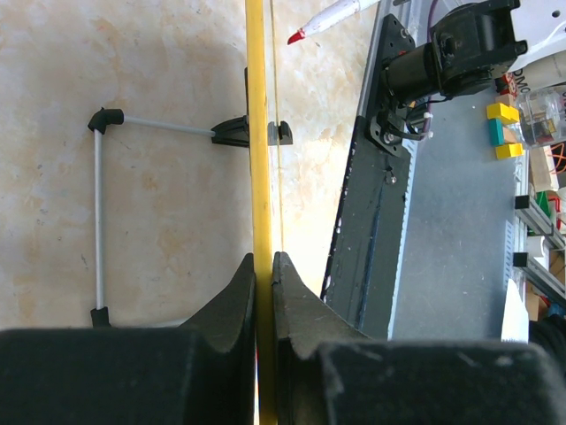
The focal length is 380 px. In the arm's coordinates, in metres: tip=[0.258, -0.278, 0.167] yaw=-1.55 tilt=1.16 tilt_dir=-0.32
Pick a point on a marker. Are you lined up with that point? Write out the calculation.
Marker: at (322, 24)
Where the gripper would land if lowered vertically: (132, 269)
Gap right in the image ~ 0.023 m
Gap up in the image ~ 0.110 m
Image right, in the arm's axes = (cos(yaw), sin(yaw)) = (cos(-1.55), sin(-1.55)) = (0.021, -1.000)
Image up, in the arm's axes = (-sin(yaw), cos(yaw)) = (1.000, 0.021)
Move = gap right * image right + gap up * image up = 0.023 * (0.021, -1.000) + 0.110 * (1.000, 0.021) = (0.110, -0.021) m
New position = tip + move = (0.258, -0.278) + (0.110, -0.021) = (0.368, -0.299) m
Length of the move = sqrt(0.110**2 + (-0.021)**2) = 0.112 m
Lined up (within 0.02 m)? 0.112 >= 0.02, so no
